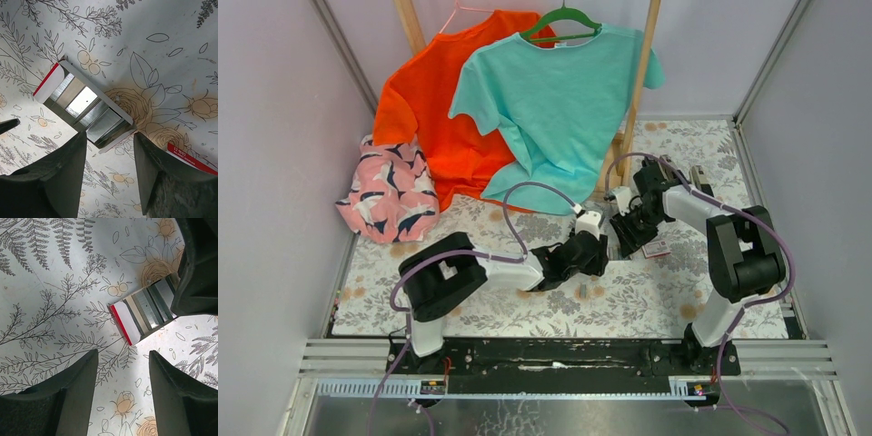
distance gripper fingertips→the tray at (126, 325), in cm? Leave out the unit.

2.6

